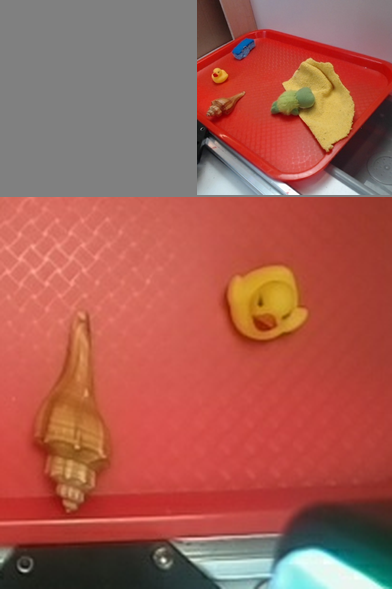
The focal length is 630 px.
Of the point at [45, 431] and the point at [373, 329], the shallower in depth is the point at [45, 431].
The point at [2, 278] has a depth from the camera of 27.5 centimetres.
Straight-line distance, the point at [101, 245] to the point at [45, 431]: 9.2 centimetres.
From where the picture was taken, the point at [383, 218] is about 32.8 centimetres away.
The camera's distance to the point at [315, 418] comes out to 31.4 centimetres.
From the viewpoint of this photo, the point at [345, 329] is 32.0 centimetres away.
